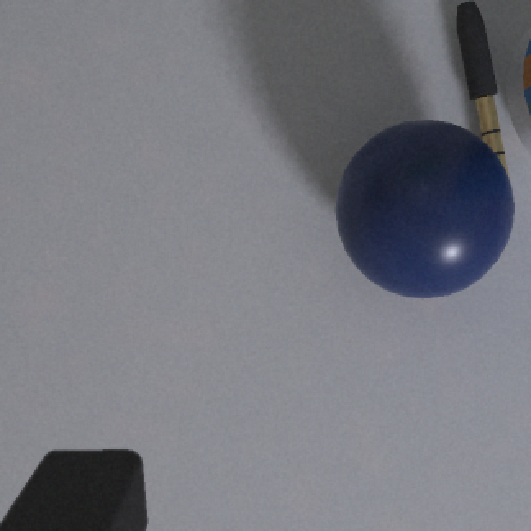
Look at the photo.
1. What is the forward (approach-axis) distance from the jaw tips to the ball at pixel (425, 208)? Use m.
0.125 meters.
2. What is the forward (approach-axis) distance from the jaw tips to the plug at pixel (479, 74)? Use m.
0.189 meters.
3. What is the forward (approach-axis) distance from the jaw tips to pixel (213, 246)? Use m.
0.164 meters.
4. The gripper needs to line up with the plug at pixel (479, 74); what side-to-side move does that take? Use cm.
Right 3.4 centimeters.
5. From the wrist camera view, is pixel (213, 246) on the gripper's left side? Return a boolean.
True
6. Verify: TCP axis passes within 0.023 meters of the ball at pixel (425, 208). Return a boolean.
True
